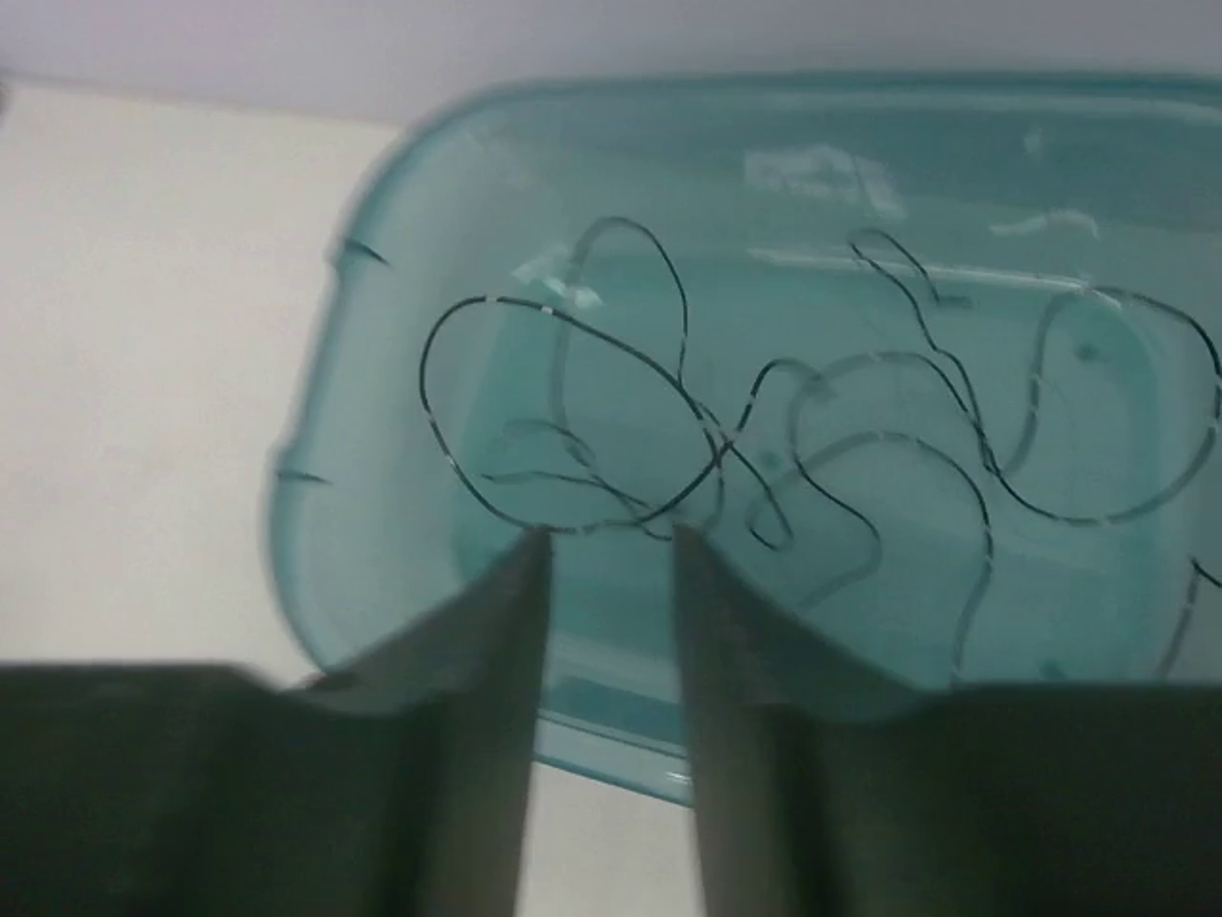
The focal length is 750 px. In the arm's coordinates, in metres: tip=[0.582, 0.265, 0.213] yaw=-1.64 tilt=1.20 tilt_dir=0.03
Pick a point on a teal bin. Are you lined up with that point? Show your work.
Teal bin: pixel (875, 329)
Spot straight below the gripper: (728, 634)
Offset right in the picture ~ 0.072 m
Offset up in the picture ~ 0.127 m
Picture right, in the arm's axes = (cos(yaw), sin(yaw)) = (cos(-1.64), sin(-1.64)) = (-0.069, -0.998)
Picture up, in the arm's axes = (-sin(yaw), cos(yaw)) = (0.998, -0.069)
Move = offset right * picture right + offset up * picture up = 0.072 * (-0.069, -0.998) + 0.127 * (0.998, -0.069) = (0.122, -0.081) m
New position = tip + move = (0.582, 0.265) + (0.122, -0.081) = (0.704, 0.184) m
Distance to move = sqrt(0.122**2 + (-0.081)**2) = 0.146 m
Lined up (within 0.02 m)? 0.146 >= 0.02, so no
